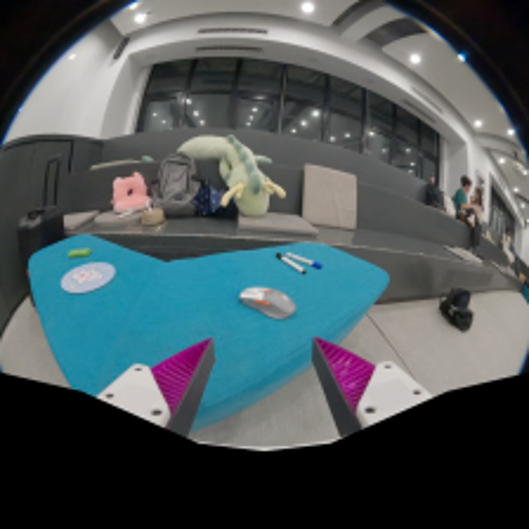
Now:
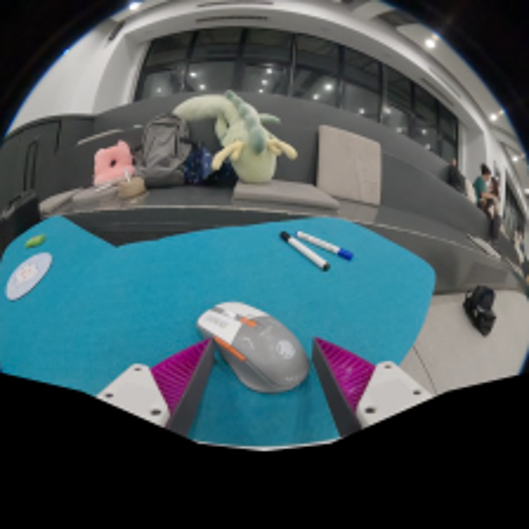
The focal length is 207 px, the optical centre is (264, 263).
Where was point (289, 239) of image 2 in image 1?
[282, 258]
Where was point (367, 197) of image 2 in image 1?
[344, 223]
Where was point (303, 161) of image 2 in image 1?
[291, 196]
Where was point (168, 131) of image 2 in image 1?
[181, 168]
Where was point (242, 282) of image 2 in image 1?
[257, 279]
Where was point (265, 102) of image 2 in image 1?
[259, 141]
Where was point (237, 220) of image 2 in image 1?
[243, 246]
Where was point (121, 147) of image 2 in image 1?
[137, 178]
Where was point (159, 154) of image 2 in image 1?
[174, 189]
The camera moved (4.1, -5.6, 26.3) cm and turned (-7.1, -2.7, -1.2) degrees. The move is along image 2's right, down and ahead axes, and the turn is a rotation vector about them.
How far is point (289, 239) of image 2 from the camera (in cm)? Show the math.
Same point in image 1: (282, 258)
Lens distortion: small
With the camera's turn undone = (282, 258) rotated by (7.1, 2.7, 1.2) degrees = (293, 233)
Disparity in y = 233 − 239 = -6 px, too small to triangulate
Estimated depth ≈ 43.8 cm
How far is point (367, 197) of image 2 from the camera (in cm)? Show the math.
Same point in image 1: (344, 223)
Lens distortion: too large to triangulate
Estimated depth ≈ 117.2 cm
